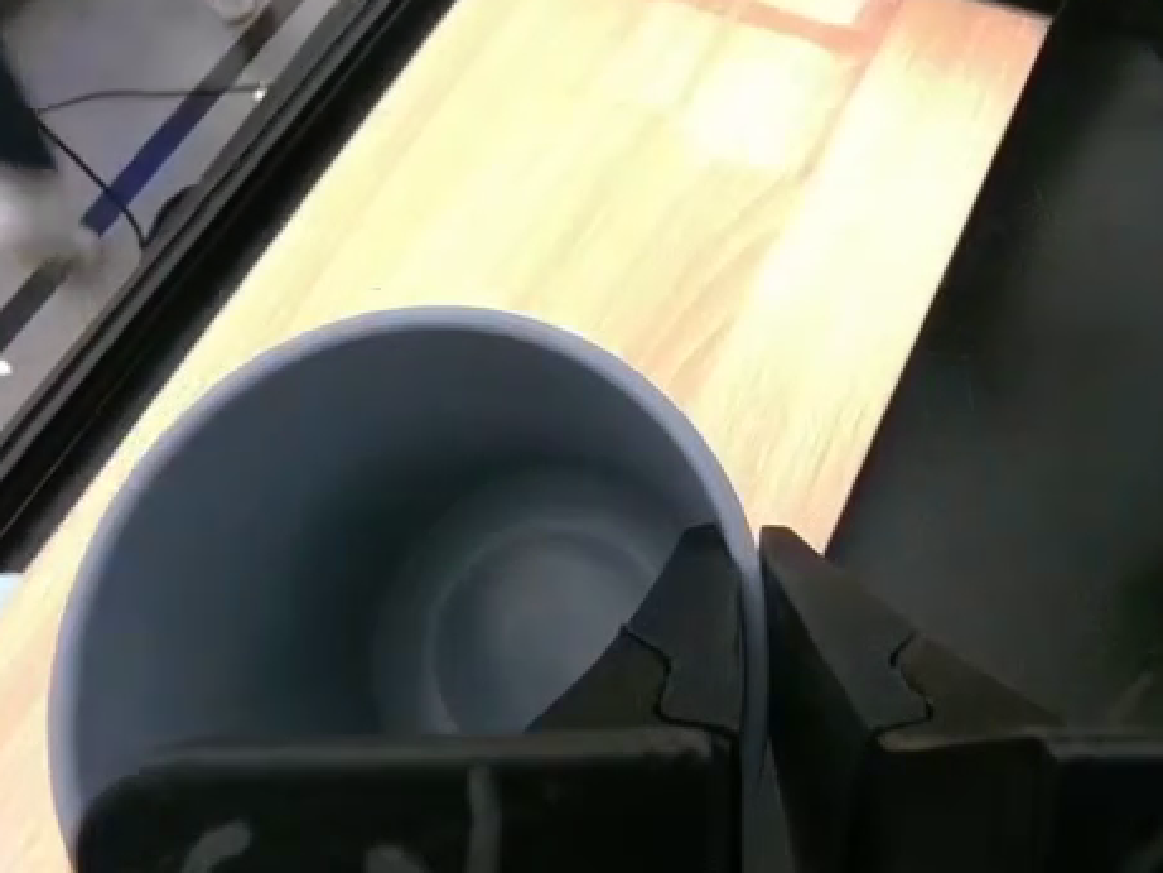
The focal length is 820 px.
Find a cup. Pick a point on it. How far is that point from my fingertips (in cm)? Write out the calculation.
Where the fingertips would meet: pixel (745, 571), depth ≈ 11.0 cm
Cup: pixel (392, 531), depth ≈ 14.8 cm
Ahead = object depth − fingertip depth = 14.8 − 11.0 = 3.8 cm
Right of the fingertips ≈ -6.0 cm
Down from the fingertips ≈ -0.1 cm
Straight-line distance = √(ahead² + right² + down²) = √(3.8² + (-6.0)² + (-0.1)²) = 7.1 cm
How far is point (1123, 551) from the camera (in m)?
0.336
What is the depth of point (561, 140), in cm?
26.3
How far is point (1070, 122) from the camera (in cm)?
41.7
